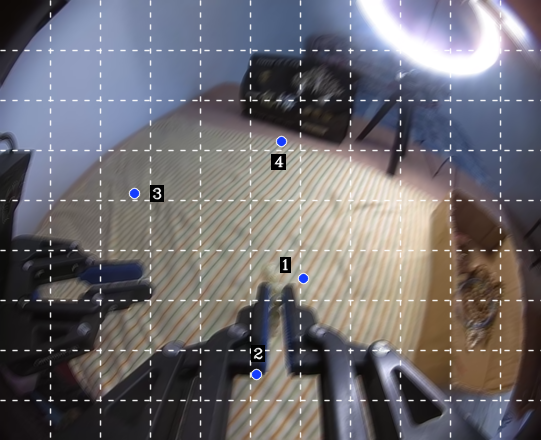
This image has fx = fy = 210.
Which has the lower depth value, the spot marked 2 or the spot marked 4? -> The spot marked 2 is in front.
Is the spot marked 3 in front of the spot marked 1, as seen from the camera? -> No.
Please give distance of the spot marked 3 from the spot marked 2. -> About 0.310m.
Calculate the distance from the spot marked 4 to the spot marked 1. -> My estimate is 0.254m.
